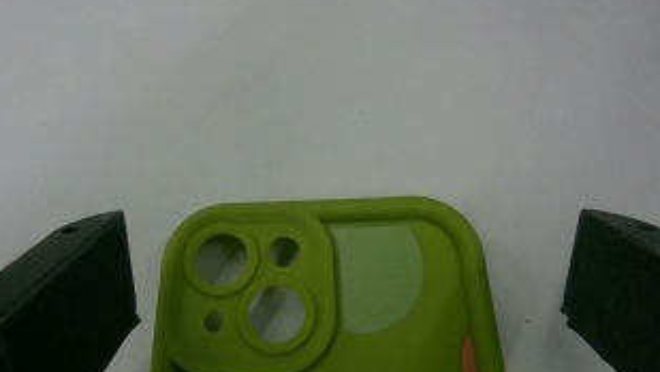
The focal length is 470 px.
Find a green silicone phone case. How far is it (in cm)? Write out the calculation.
Position in the image: (330, 349)
Edges: (156, 323), (494, 323)
Size in the image = 494 - 156 = 338 px
Real size ≈ 7.5 cm
Distance from the camera = focal length * real size / size in the image = 470 * 7.5 / 338 = 10.4 cm
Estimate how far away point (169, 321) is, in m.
0.104
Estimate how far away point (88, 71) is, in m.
0.153
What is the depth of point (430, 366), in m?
0.099
